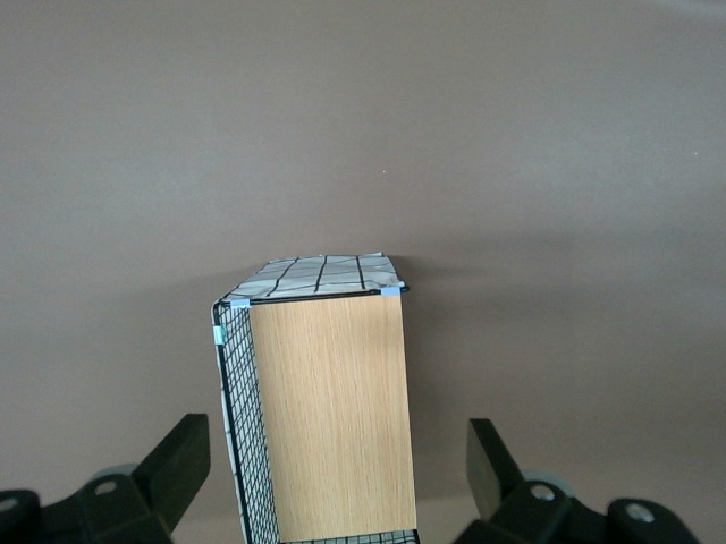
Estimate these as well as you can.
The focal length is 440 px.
- From the camera's point of view, which is nearer: point (539, 526) or point (149, 316)?
= point (539, 526)
- How much distance separates the camera from point (626, 348), in millimetres?
= 586
- Tell me how far into the scene point (92, 372) sits, measured from the camera. Give it in millimetres.
= 569
- How distant is point (92, 372) from point (149, 316), in millimetres?
= 108
- Work out how far point (522, 424) is from the camera's viewpoint. Give it in millimetres.
= 599
